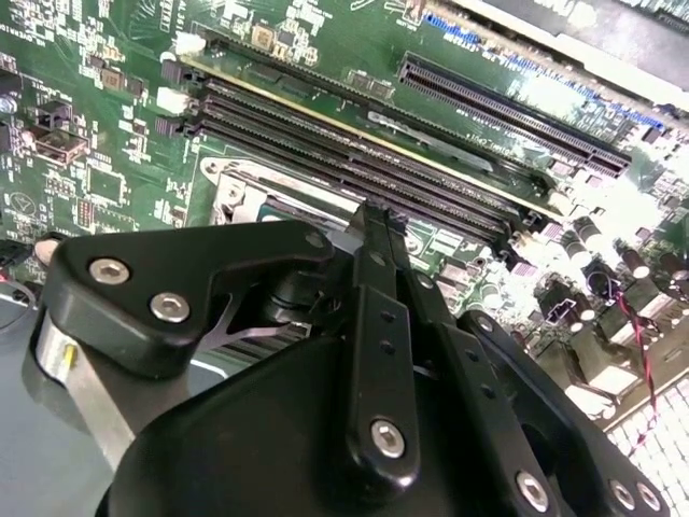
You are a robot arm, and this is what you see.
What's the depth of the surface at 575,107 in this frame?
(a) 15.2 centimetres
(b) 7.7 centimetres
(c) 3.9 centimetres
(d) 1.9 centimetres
a
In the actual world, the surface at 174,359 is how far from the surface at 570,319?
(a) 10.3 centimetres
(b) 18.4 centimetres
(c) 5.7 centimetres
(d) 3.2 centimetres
b
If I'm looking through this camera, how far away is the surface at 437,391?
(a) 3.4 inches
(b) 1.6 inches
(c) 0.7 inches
a
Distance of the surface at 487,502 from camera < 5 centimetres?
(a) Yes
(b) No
b
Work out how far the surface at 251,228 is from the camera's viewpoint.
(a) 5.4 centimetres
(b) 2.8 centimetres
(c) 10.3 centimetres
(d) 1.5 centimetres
c
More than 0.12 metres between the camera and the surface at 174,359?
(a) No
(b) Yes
a
